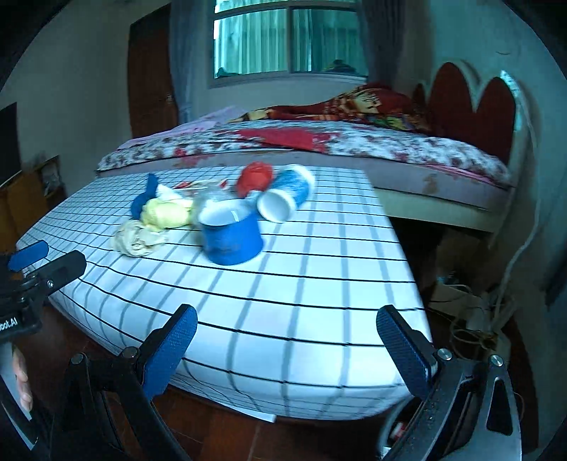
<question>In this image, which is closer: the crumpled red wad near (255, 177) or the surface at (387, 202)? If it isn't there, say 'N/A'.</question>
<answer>Closer: the crumpled red wad near (255, 177)</answer>
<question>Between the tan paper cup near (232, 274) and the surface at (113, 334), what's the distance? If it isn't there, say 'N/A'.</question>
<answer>N/A</answer>
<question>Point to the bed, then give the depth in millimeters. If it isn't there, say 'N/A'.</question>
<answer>(354, 145), 576 mm</answer>
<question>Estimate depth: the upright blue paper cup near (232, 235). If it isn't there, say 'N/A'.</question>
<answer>The camera is 229 mm from the upright blue paper cup near (232, 235).</answer>
